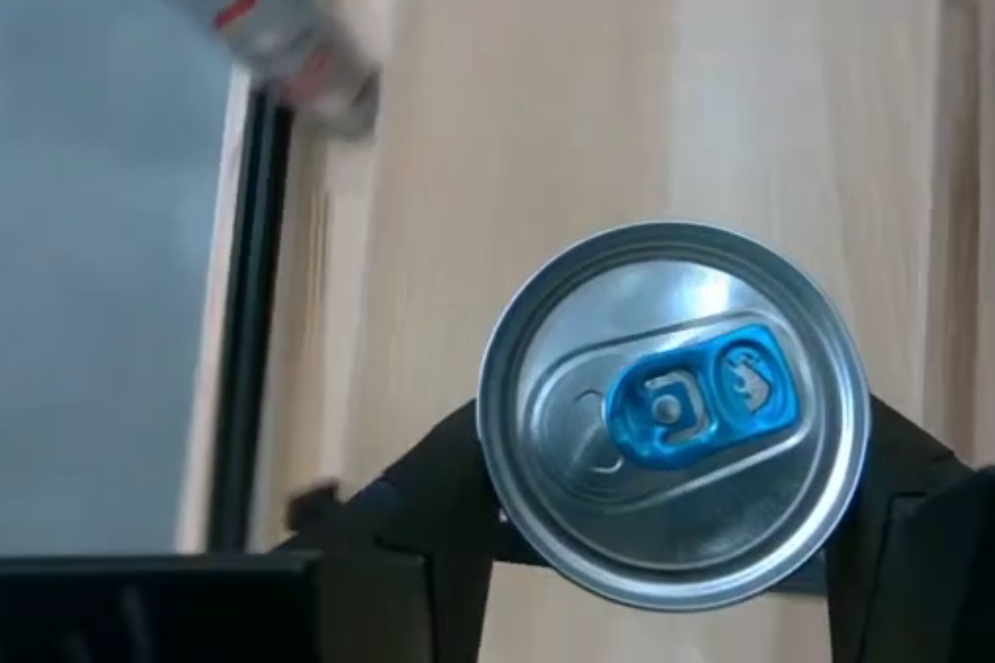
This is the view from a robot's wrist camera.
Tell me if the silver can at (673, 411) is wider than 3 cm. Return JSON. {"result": true}
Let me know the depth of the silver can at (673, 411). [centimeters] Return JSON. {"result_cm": 8.1}
